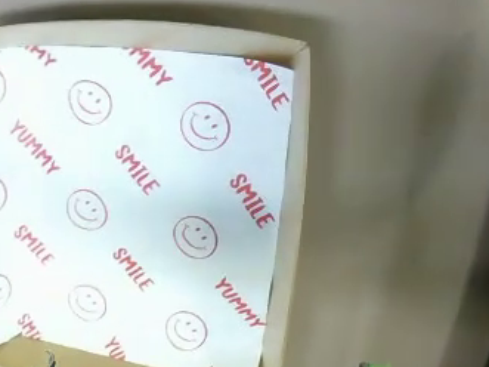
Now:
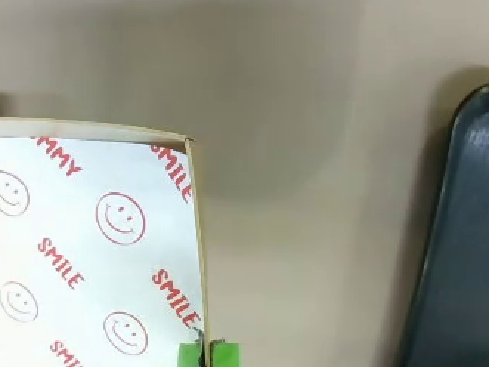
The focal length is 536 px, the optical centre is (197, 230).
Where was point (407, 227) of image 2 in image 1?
[485, 228]
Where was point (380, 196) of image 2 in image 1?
[441, 169]
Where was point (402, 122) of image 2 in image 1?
[481, 33]
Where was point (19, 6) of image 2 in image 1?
out of view
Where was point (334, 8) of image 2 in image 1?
out of view
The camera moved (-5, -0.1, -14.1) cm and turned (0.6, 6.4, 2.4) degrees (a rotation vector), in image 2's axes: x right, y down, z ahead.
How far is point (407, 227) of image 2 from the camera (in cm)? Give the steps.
In image 1: (485, 228)
Lens distortion: too large to triangulate
Estimated depth ≈ 32.3 cm
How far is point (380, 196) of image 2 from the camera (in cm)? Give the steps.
In image 1: (441, 169)
Lens distortion: too large to triangulate
Estimated depth ≈ 31.7 cm
